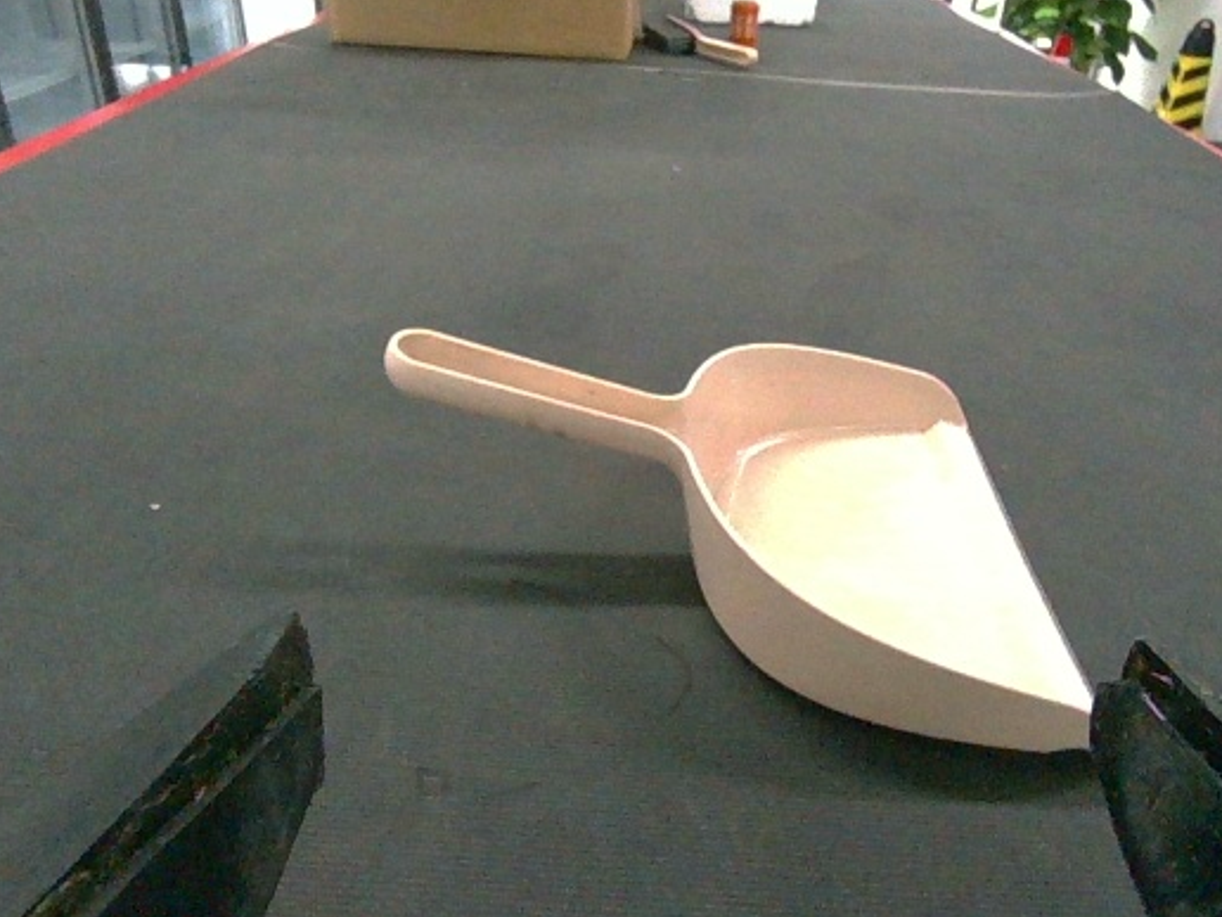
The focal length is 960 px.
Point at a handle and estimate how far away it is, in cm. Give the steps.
Pixel: (448, 370)
Endpoints: (387, 353), (670, 432)
Size in the image = sqrt((670 - 387)**2 + (432 - 353)**2) = 294 px
True size ~ 11.7 cm
Depth = focal length * true size / size in the image = 960 * 11.7 / 294 = 38.2 cm
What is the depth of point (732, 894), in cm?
29.6
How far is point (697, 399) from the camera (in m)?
0.444
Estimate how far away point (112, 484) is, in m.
0.469
